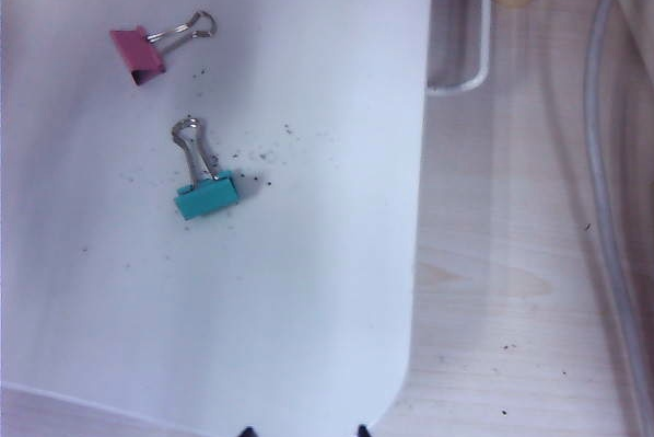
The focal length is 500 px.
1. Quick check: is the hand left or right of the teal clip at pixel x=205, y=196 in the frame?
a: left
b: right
b: right
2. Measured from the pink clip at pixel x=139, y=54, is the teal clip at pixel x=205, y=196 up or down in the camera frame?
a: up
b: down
b: down
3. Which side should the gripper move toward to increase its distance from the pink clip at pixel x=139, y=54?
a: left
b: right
b: right
